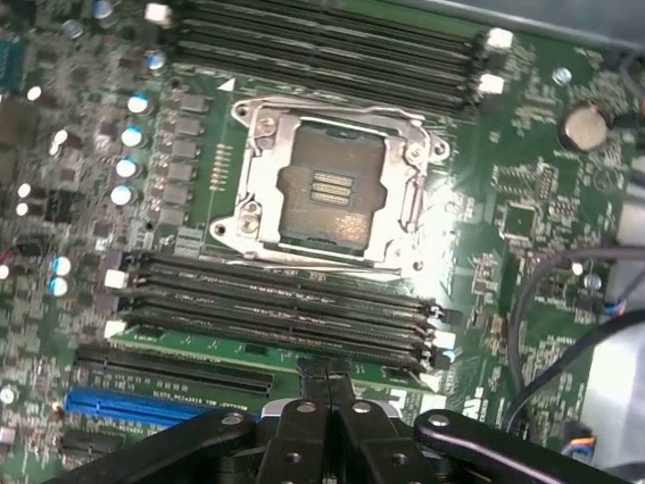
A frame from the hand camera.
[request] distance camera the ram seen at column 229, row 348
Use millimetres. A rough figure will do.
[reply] 195 millimetres
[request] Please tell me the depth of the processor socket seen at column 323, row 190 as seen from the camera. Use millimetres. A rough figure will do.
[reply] 207 millimetres
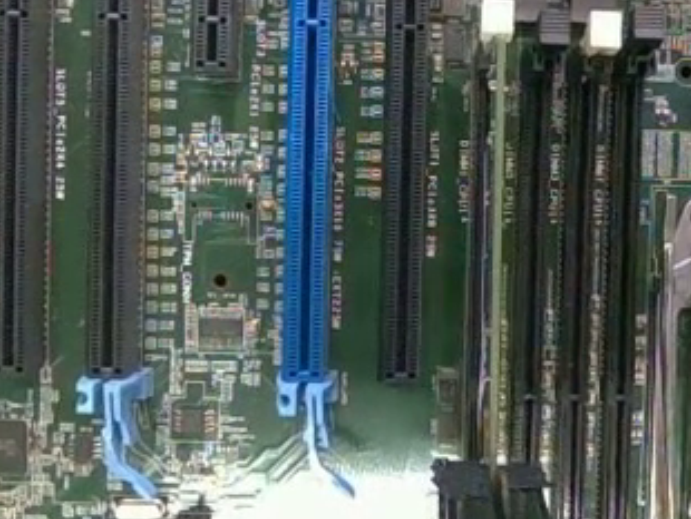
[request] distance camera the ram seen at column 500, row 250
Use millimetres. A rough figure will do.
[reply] 192 millimetres
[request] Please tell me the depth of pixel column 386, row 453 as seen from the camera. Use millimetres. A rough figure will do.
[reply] 198 millimetres
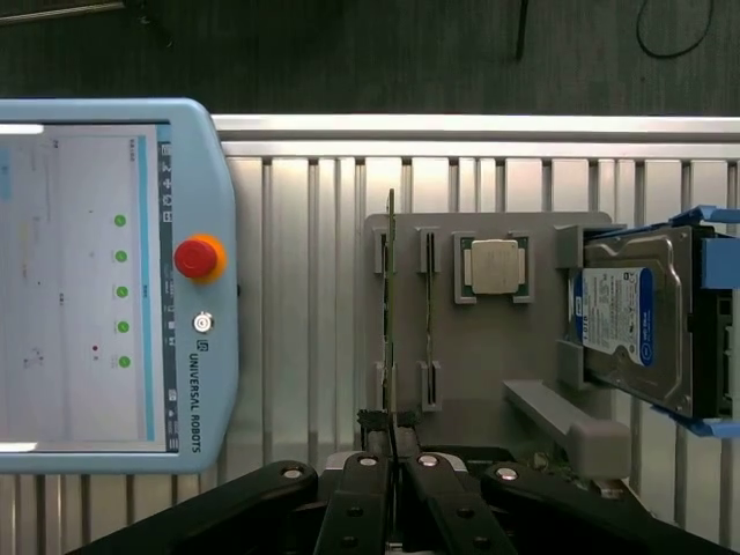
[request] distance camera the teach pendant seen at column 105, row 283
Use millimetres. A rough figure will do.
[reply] 359 millimetres
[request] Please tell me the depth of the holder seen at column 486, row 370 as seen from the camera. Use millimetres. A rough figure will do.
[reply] 381 millimetres
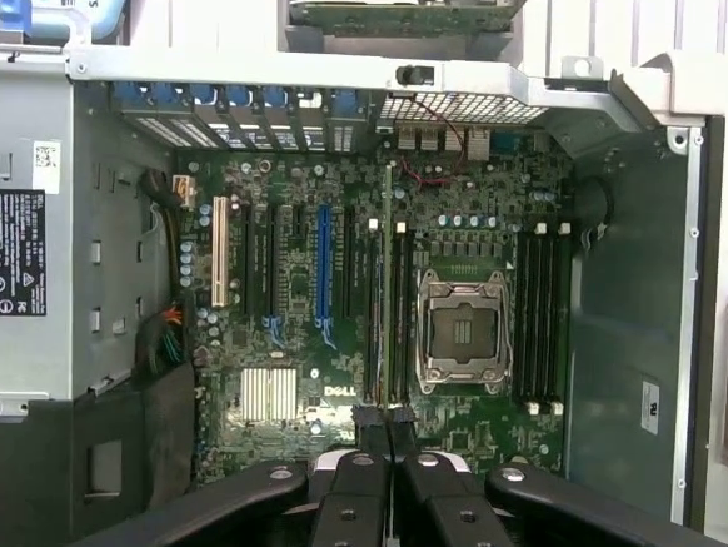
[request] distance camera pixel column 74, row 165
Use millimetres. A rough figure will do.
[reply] 250 millimetres
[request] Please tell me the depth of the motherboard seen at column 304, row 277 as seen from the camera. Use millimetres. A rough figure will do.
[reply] 402 millimetres
